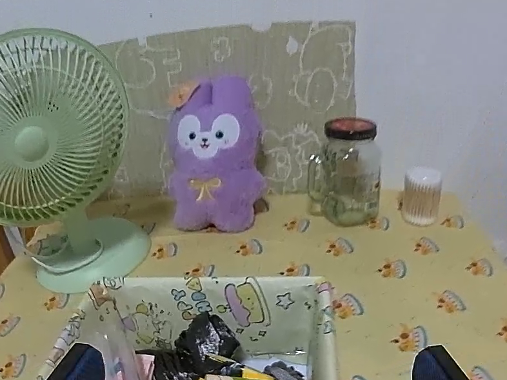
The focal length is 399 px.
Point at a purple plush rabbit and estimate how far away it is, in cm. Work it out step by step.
Pixel: (214, 158)
Edges: (172, 160), (257, 151)
Span in pixels = √((257 - 172)² + (160 - 151)²) = 85 px
True span ≈ 12.1 cm
Distance from the camera = focal length × true span / span in pixels = 399 × 12.1 / 85 = 56.8 cm
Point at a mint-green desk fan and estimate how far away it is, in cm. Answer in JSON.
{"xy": [32, 145], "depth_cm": 32.8}
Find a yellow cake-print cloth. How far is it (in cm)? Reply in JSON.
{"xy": [474, 287], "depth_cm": 41.3}
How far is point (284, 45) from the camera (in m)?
0.538
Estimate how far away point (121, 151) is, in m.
0.416
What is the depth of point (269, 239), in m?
0.542
